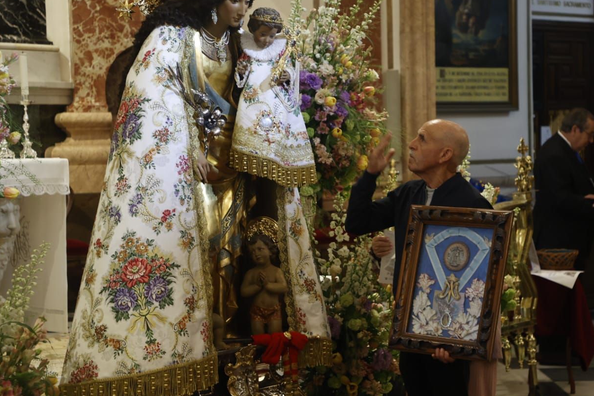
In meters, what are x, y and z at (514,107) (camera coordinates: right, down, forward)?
(2.29, -0.95, 9.98)

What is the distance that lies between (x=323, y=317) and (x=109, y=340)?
974 millimetres

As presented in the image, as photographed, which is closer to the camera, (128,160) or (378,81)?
(128,160)

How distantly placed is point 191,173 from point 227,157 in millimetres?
273

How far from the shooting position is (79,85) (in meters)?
7.09

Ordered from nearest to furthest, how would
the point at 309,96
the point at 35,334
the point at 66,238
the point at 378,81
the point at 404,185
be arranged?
the point at 35,334, the point at 404,185, the point at 309,96, the point at 66,238, the point at 378,81

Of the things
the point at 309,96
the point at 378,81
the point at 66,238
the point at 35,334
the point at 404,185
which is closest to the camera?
the point at 35,334

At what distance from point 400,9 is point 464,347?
5.20 m

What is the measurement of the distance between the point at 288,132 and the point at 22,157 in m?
2.34

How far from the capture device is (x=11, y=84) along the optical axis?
4.44 m

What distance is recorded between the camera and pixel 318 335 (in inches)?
160

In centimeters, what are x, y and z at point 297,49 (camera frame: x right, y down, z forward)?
(0, -64, 413)

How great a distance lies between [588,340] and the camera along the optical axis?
6.35 metres

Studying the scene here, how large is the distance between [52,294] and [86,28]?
7.33ft

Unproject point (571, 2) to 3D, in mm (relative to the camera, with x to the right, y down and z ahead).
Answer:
(3442, -2453, 11881)

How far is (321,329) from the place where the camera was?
4070 millimetres

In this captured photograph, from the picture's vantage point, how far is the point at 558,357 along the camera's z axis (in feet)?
23.6

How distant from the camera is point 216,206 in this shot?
3965 mm

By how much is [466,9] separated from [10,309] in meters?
7.35

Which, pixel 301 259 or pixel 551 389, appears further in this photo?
pixel 551 389

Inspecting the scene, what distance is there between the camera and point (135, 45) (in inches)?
156

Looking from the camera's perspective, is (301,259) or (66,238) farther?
(66,238)

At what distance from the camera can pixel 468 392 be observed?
361cm
